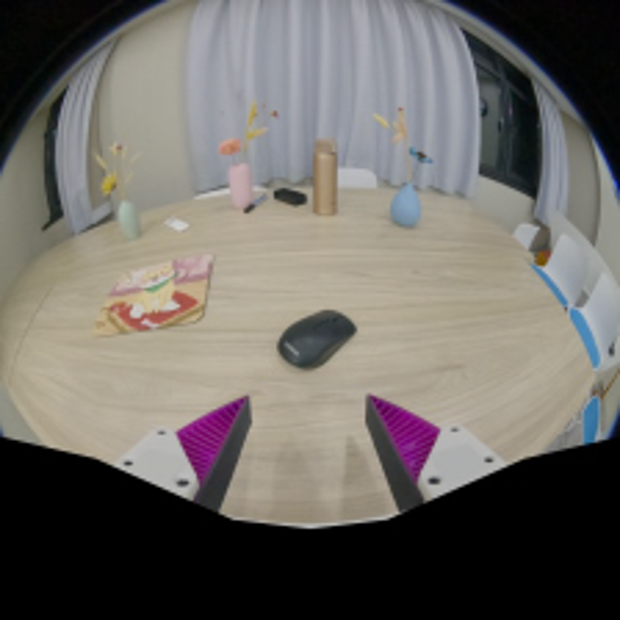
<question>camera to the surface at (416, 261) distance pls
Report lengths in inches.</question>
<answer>18.7</answer>
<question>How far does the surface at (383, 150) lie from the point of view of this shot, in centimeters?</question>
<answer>109.1</answer>
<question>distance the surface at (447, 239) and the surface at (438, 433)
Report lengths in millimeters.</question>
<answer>621</answer>
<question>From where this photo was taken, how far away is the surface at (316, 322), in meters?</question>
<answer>0.308</answer>
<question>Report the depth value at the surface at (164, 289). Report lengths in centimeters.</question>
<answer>40.2</answer>
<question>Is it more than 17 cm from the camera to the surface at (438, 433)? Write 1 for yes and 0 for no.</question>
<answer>0</answer>
